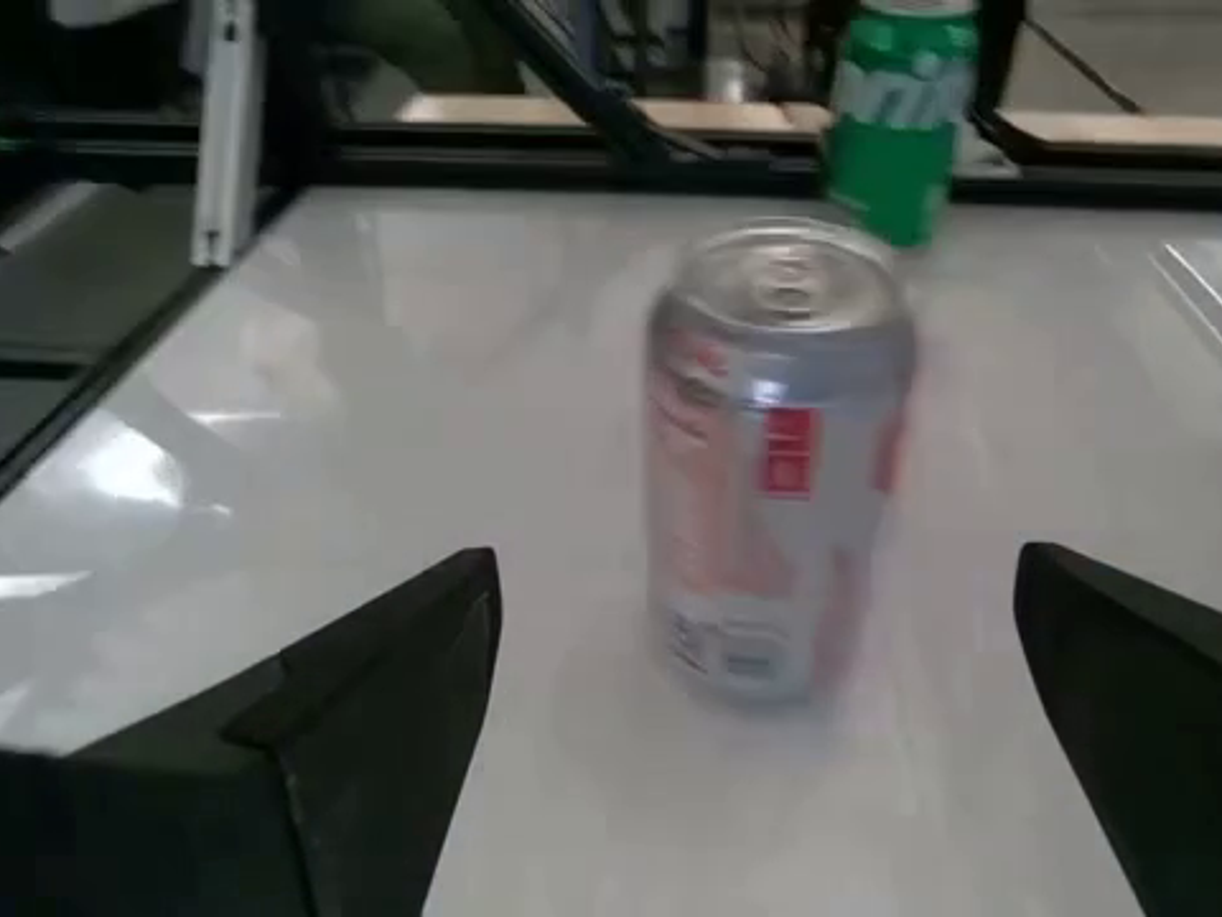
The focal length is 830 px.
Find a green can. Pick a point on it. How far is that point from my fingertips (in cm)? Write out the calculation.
Where the fingertips would meet: pixel (765, 598), depth ≈ 10.9 cm
Green can: pixel (905, 67), depth ≈ 39.5 cm
Ahead = object depth - fingertip depth = 39.5 - 10.9 = 28.6 cm
Right of the fingertips ≈ 9.5 cm
Down from the fingertips ≈ -20.7 cm
Straight-line distance = sqrt(ahead^2 + right^2 + down^2) = sqrt(28.6^2 + 9.5^2 + (-20.7)^2) = 36.6 cm
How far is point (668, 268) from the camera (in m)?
0.451
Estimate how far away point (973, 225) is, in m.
0.497
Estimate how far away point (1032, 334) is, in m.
0.400
